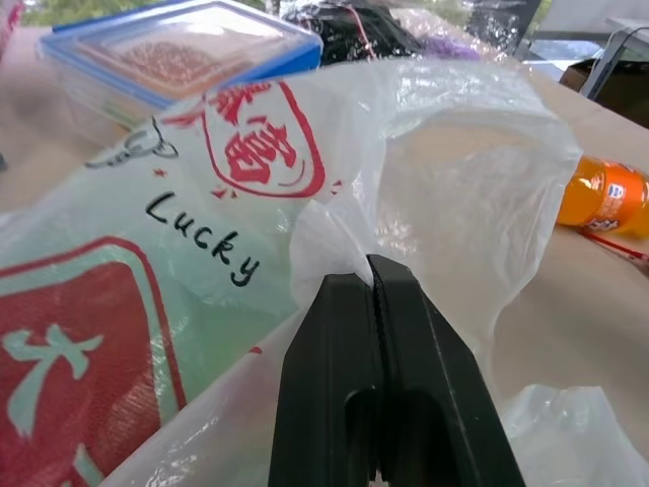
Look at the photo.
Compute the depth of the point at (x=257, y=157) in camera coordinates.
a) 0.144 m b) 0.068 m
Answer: a)
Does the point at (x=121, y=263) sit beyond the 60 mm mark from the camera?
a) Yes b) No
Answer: a)
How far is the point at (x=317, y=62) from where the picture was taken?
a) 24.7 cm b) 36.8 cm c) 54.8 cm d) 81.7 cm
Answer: b)
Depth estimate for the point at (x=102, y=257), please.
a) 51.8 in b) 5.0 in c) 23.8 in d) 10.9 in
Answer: b)
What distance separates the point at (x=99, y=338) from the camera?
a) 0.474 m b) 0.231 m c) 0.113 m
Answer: c)
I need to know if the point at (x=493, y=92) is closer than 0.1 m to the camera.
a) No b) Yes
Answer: a)
